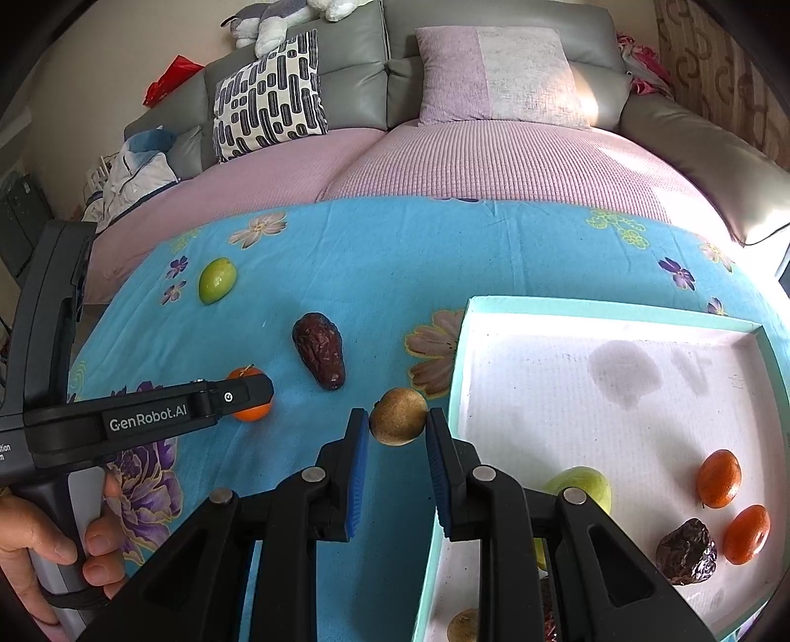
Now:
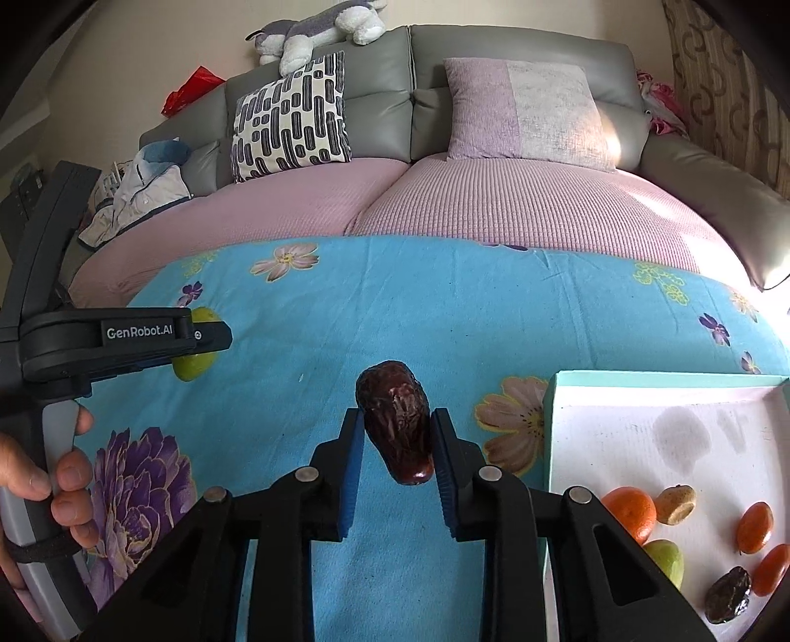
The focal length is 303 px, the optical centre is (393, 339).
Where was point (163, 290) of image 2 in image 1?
[153, 268]
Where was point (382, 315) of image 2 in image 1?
[334, 266]
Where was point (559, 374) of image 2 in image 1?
[474, 299]
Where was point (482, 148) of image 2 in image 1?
[451, 112]
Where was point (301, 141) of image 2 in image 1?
[279, 118]
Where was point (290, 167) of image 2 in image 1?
[269, 143]
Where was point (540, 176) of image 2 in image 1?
[506, 135]
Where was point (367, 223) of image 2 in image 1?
[336, 190]
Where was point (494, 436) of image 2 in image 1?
[420, 361]
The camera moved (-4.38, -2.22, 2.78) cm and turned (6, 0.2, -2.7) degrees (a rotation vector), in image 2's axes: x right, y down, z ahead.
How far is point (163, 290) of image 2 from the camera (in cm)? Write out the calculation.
Match in image 1: (153, 268)
Lens distortion: too large to triangulate
Depth ≈ 34.3 cm
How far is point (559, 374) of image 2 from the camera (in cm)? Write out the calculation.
Match in image 1: (474, 299)
Lens distortion: too large to triangulate
Depth ≈ 14.6 cm
